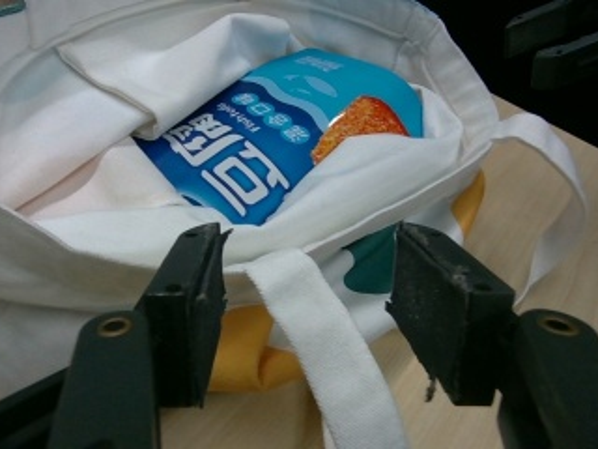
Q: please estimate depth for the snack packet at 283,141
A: 235 mm.
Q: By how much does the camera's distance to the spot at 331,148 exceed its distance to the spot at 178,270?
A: I'd say 163 mm.
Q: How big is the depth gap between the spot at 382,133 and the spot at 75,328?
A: 111 mm.
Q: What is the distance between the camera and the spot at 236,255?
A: Depth: 154 mm.
